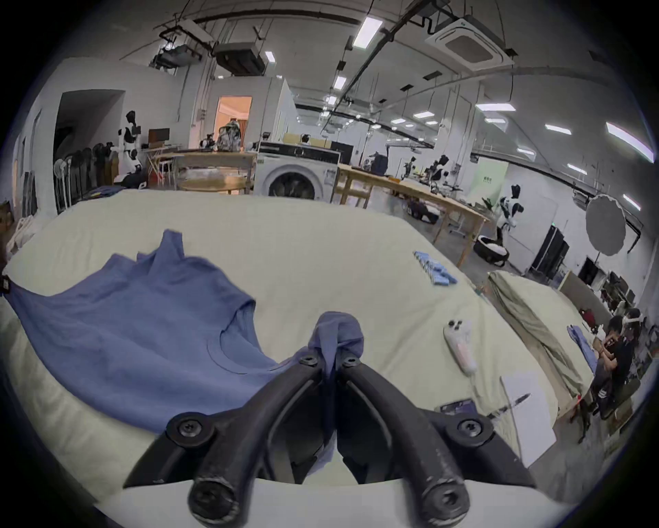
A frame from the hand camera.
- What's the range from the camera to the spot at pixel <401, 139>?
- Roughly 678.4 cm.
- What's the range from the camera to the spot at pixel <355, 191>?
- Roughly 233.1 cm.
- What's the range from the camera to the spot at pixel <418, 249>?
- Roughly 72.8 cm.
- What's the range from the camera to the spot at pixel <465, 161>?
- Roughly 497.9 cm.
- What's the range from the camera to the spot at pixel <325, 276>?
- Roughly 44.0 cm.
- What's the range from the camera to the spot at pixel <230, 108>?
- Roughly 435.1 cm.
